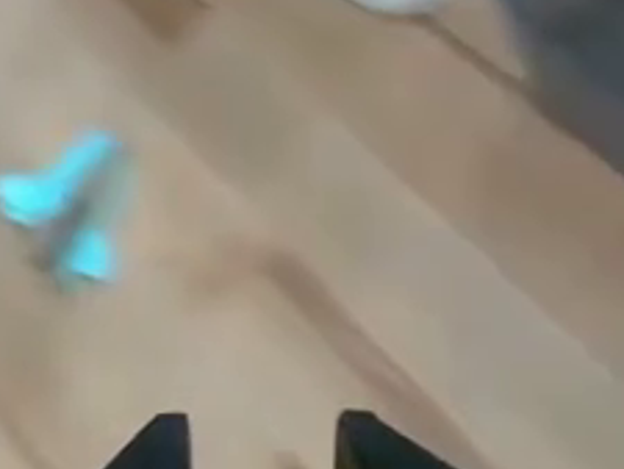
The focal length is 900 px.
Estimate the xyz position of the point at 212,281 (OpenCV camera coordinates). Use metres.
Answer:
(-0.036, 0.017, 0.323)

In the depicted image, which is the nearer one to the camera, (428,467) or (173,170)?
(428,467)

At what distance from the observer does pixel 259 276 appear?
31.9 centimetres

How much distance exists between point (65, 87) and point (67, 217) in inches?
2.63

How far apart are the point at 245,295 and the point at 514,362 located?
0.09 meters

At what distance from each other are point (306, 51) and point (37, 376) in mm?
158

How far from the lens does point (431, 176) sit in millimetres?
314

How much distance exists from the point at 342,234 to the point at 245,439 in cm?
7.7

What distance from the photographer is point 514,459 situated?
27.6 centimetres

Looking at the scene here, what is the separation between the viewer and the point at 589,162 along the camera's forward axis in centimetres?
30.2

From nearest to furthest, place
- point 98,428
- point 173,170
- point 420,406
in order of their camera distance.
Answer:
1. point 420,406
2. point 98,428
3. point 173,170

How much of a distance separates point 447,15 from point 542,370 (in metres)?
0.13

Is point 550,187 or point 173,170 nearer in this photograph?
point 550,187

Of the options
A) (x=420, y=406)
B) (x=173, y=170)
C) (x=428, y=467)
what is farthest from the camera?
(x=173, y=170)

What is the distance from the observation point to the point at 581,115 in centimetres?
30.6

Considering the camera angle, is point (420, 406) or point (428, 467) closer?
point (428, 467)

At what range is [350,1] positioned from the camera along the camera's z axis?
346mm

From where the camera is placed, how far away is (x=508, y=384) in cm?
28.4

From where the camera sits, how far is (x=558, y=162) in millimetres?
304

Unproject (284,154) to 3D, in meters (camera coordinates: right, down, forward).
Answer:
(-0.011, -0.029, 0.332)

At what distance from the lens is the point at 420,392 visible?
0.29m

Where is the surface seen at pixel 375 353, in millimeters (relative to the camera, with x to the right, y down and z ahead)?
(20, 39, 299)

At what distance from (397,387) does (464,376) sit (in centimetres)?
2.1
